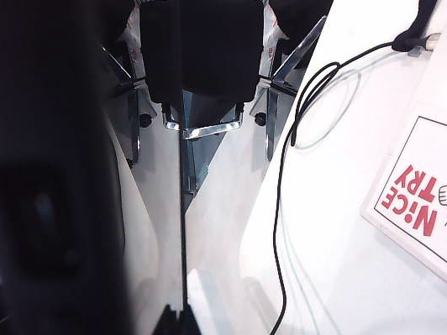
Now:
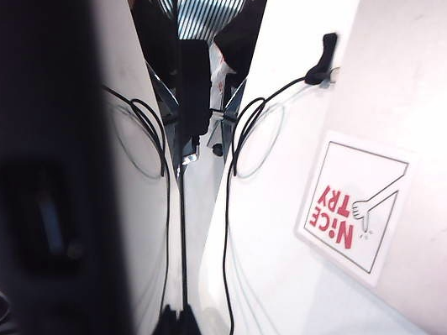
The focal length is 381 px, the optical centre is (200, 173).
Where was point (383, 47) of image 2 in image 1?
out of view
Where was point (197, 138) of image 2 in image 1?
[242, 105]
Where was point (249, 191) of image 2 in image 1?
[308, 162]
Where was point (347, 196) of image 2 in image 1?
[434, 178]
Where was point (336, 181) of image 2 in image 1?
[421, 161]
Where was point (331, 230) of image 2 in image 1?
[408, 214]
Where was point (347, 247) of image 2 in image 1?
[426, 234]
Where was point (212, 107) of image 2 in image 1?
[260, 73]
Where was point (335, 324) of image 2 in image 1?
[397, 312]
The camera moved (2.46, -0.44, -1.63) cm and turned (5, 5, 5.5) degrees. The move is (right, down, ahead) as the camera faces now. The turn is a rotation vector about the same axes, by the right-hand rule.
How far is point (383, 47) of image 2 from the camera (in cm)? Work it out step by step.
Match in image 1: out of view, so can't triangulate
Estimated depth ~ 27.3 cm
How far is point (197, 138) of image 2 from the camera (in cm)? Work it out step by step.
Match in image 1: (242, 105)
Lens distortion: small
With the camera's turn undone = (242, 105) rotated by (-5, -5, -5.5) degrees = (203, 137)
Parallax in x = 203 - 197 = 6 px, too small to triangulate
Estimated depth ~ 164.8 cm
